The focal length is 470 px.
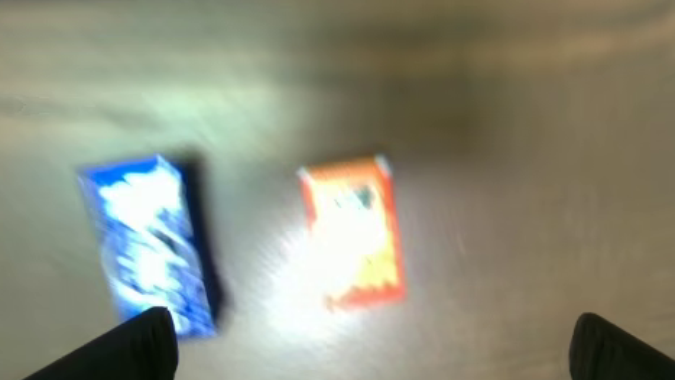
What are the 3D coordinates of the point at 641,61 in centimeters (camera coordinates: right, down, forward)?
(14.3, -6.0, 20.9)

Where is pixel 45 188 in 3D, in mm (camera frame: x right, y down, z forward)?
(-122, -1, 202)

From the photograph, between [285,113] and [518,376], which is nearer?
[285,113]

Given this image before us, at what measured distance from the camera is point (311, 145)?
0.206 m

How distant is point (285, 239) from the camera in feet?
0.701

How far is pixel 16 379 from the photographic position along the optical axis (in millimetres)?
217

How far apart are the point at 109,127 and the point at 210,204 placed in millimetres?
52

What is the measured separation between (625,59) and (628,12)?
22mm

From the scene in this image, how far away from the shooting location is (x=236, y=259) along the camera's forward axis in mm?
214

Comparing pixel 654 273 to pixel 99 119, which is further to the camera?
pixel 654 273

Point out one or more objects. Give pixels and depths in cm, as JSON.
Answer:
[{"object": "blue gum pack", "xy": [148, 247], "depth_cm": 18.6}]

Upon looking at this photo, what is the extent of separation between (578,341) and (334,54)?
151mm

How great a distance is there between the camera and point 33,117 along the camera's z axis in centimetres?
19.6

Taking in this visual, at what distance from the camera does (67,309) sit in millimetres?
212

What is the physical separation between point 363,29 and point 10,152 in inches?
6.09

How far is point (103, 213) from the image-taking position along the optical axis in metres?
0.182

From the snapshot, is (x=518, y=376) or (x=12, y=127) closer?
(x=12, y=127)

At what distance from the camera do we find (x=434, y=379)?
0.233 metres
